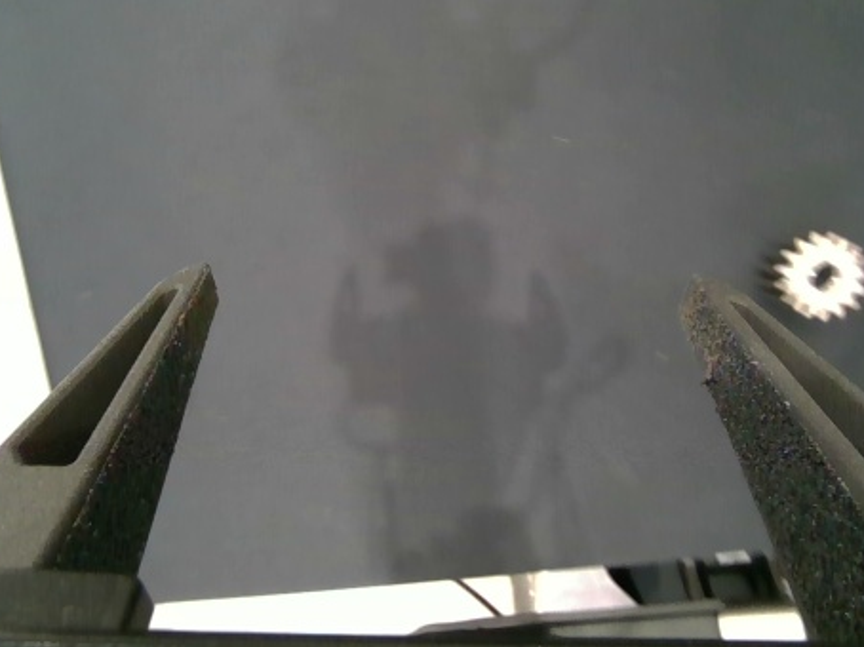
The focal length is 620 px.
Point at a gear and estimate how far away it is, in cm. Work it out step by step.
Position in the image: (823, 273)
Endpoints: (795, 310), (850, 244)
Apparent size = sqrt((850 - 795)**2 + (310 - 244)**2) = 86 px
Physical size ~ 4.1 cm
Depth = focal length * physical size / apparent size = 620 * 4.1 / 86 = 29.6 cm
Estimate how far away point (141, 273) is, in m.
0.355
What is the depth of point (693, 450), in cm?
35.1
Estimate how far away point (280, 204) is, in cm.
34.5
